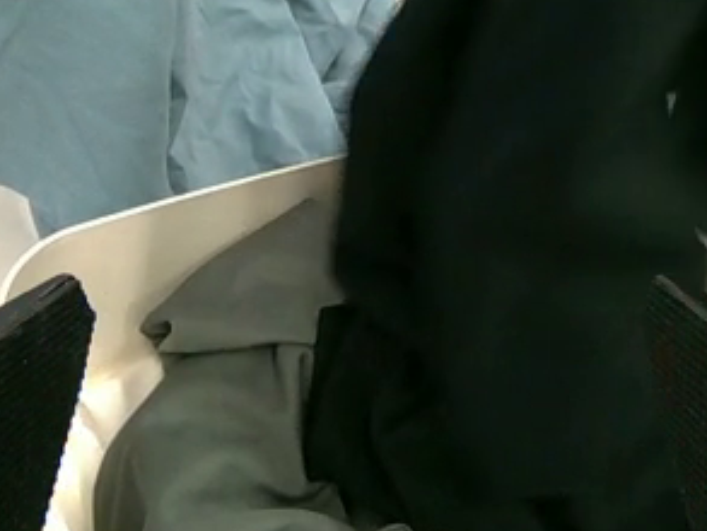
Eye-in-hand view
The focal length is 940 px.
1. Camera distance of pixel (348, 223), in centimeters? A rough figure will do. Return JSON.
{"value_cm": 30}
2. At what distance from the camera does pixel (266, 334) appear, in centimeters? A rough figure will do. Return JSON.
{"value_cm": 34}
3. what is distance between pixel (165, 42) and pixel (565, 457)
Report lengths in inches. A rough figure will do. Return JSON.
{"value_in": 7}
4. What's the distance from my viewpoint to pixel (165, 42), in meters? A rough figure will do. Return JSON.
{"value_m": 0.32}
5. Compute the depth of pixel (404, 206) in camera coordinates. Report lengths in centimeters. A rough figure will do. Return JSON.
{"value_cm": 28}
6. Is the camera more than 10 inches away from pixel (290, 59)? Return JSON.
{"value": true}
